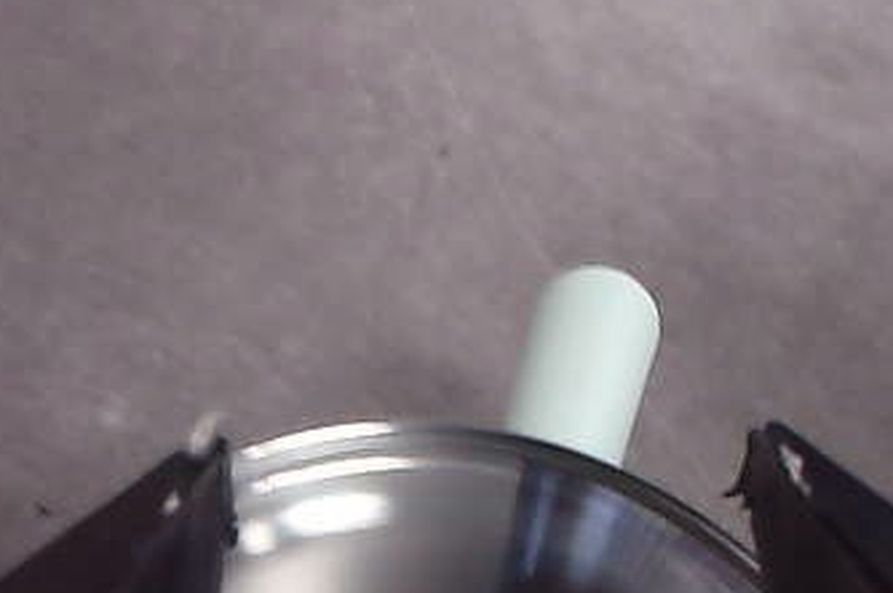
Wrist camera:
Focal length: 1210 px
The stubby mint-green handle near 589,356 — how far ahead of the fingertips along the approach axis? Reply in plain English.

Close to 0.153 m.

Sideways adjustment for the stubby mint-green handle near 589,356? Reply in plain English.

Estimate: 0.022 m to the right.

